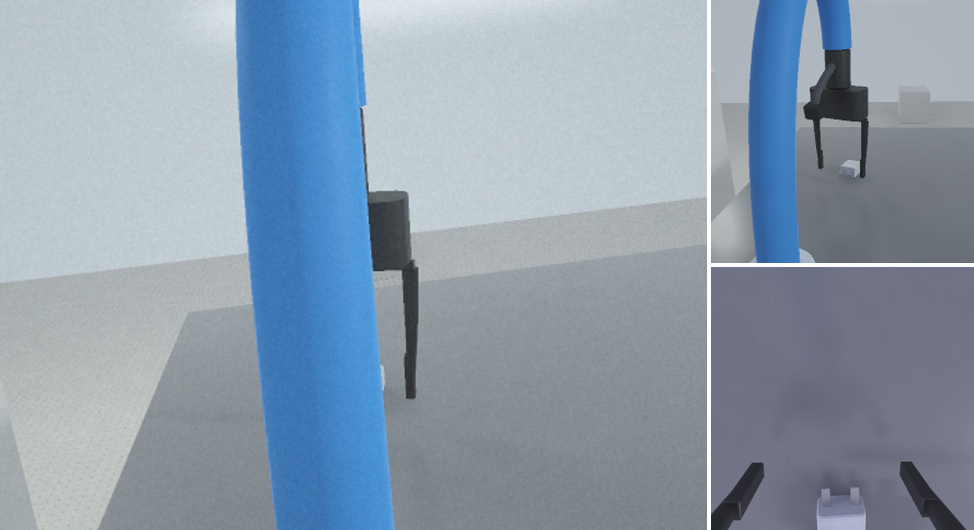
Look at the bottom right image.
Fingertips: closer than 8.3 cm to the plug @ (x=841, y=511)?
yep
